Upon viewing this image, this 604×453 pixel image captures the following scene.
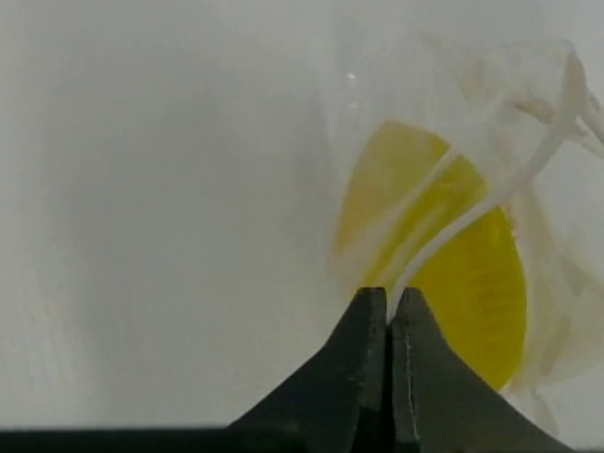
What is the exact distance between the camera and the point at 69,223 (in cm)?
28.2

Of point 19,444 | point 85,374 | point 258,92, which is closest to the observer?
point 19,444

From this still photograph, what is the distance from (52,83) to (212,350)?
11.9 cm

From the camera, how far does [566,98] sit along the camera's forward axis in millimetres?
339

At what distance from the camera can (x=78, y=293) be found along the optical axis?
0.281 meters

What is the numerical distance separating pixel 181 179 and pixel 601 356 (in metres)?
0.215

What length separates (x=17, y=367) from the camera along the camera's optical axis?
10.83 inches

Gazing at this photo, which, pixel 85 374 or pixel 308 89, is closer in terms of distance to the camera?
pixel 85 374

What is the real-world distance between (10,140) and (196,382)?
115 mm

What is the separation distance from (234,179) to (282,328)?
64mm

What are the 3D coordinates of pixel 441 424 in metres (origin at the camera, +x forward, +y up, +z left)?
(0.079, -0.022, -0.015)

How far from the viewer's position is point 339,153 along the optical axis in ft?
1.014

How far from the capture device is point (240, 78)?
0.985 feet

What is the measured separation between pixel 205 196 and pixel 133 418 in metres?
0.090

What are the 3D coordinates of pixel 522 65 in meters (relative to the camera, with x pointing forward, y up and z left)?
(0.333, 0.077, -0.105)

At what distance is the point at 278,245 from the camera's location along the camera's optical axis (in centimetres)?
30.0

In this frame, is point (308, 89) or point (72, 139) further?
point (308, 89)

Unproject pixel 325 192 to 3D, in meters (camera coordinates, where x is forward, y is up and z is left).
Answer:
(0.306, 0.015, -0.010)

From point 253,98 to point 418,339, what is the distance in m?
0.206

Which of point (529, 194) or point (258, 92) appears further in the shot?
point (529, 194)

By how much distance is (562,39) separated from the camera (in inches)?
13.35

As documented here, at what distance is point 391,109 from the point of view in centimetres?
31.5

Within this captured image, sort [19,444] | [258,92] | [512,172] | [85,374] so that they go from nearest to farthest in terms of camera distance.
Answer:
[19,444] → [85,374] → [258,92] → [512,172]
